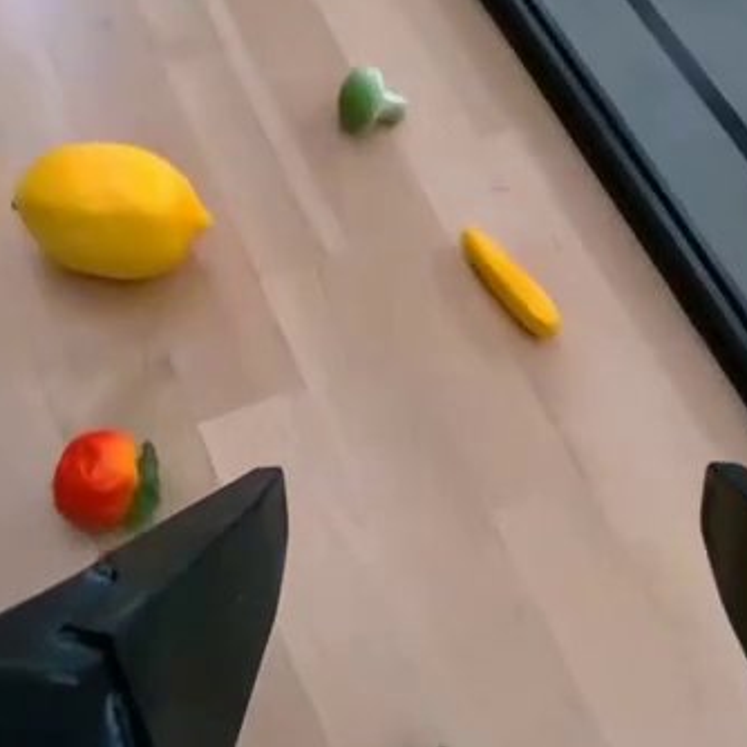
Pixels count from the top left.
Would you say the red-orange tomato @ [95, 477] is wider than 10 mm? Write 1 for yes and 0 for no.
1
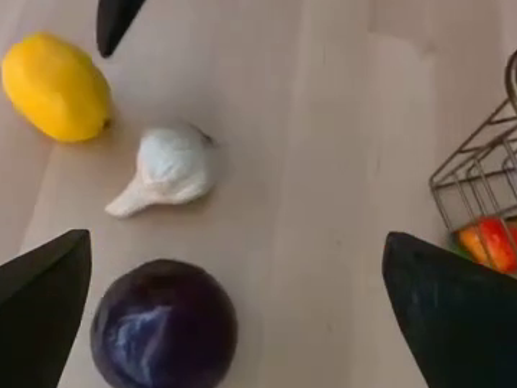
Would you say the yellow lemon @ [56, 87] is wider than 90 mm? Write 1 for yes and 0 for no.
0
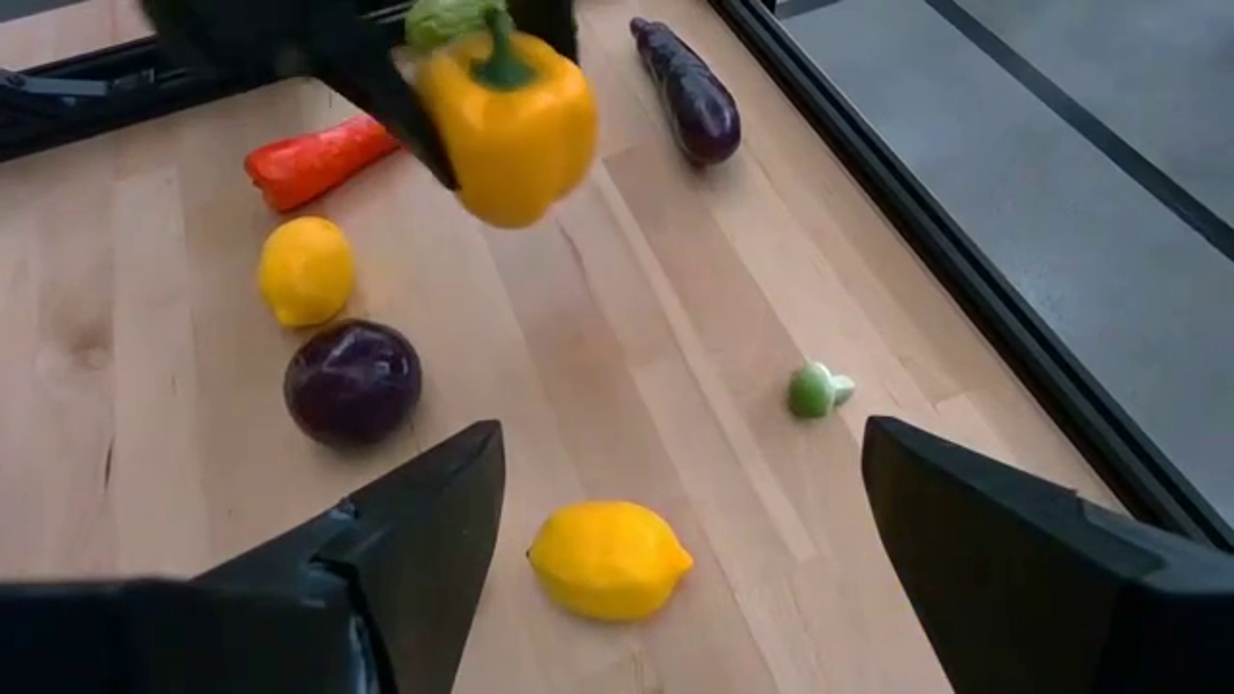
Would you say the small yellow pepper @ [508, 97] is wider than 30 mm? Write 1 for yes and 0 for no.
1
